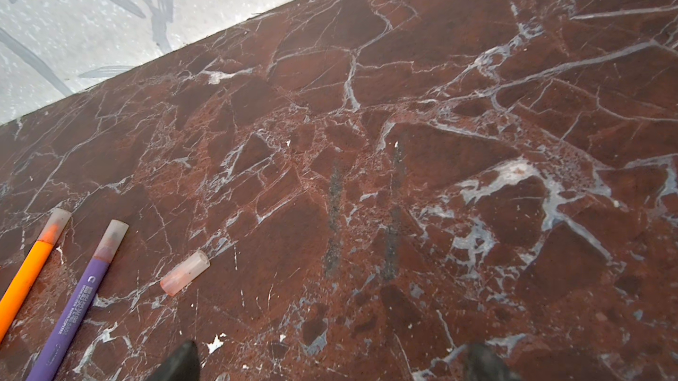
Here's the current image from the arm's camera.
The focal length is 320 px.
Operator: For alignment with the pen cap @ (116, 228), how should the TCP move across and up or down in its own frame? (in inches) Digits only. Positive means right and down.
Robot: [-7.8, 3.7]
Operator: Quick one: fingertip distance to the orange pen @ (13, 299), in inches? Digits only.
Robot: 14.4
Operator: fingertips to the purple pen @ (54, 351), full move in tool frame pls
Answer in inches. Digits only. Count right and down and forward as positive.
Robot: [-8.5, 5.7, 4.3]
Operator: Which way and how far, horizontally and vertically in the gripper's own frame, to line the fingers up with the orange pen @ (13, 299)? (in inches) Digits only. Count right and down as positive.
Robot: [-11.6, 5.8]
